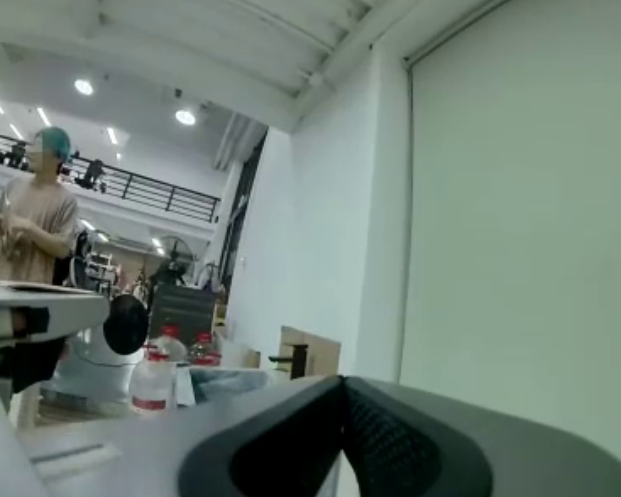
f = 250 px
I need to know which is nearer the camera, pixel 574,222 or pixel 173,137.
I'd say pixel 574,222.

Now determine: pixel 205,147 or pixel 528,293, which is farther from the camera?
That would be pixel 205,147.

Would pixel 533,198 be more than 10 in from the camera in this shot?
Yes.

